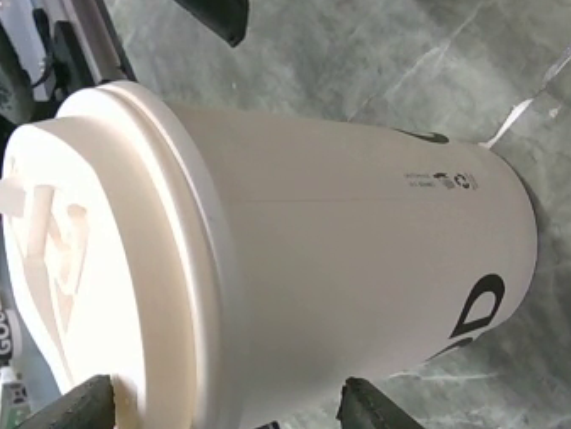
From the fingertips, the distance to the cup at (231, 261) comes to 4.2 cm.
